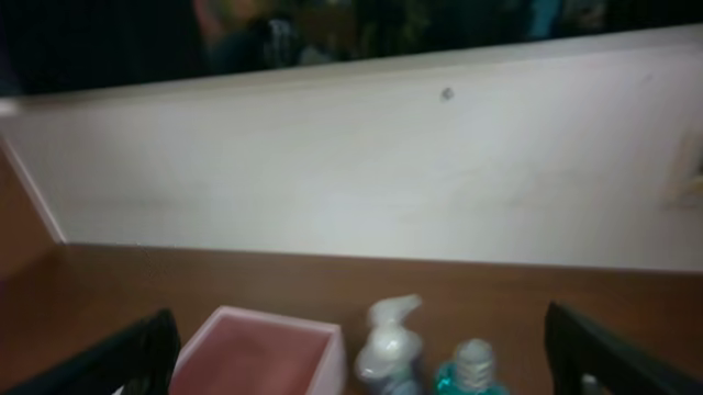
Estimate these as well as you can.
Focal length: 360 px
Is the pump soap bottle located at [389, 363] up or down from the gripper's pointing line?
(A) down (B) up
(A) down
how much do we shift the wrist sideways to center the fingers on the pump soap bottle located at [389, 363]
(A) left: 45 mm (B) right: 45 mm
(B) right: 45 mm
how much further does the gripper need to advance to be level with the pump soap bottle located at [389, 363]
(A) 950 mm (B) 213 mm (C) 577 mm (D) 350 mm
(B) 213 mm
